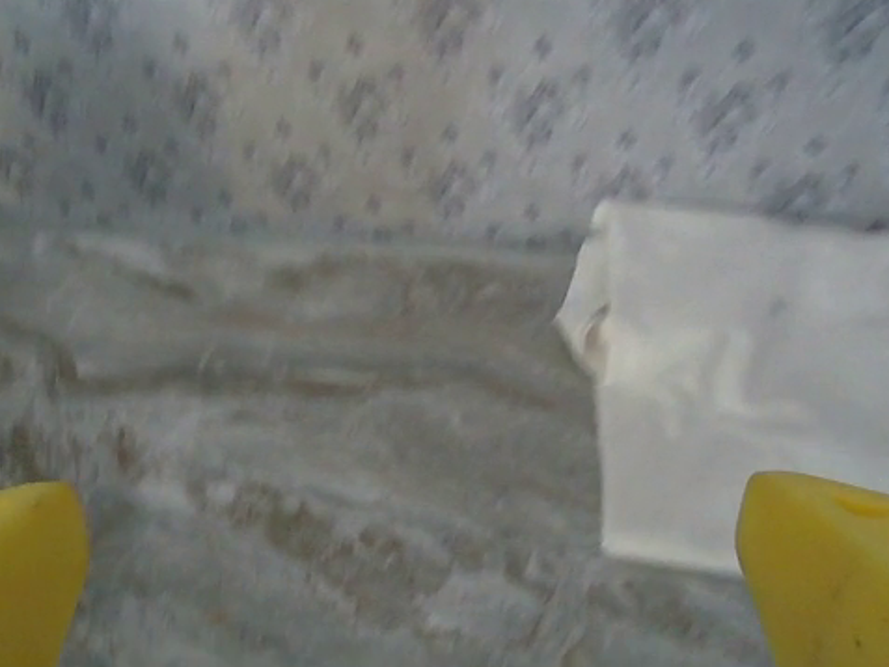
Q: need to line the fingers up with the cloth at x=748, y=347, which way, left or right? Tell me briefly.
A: My answer: right.
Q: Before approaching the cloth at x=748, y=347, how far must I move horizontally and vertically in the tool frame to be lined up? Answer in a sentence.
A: Move the gripper 194 millimetres right and 159 millimetres down.
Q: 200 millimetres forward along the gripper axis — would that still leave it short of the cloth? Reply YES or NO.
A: YES
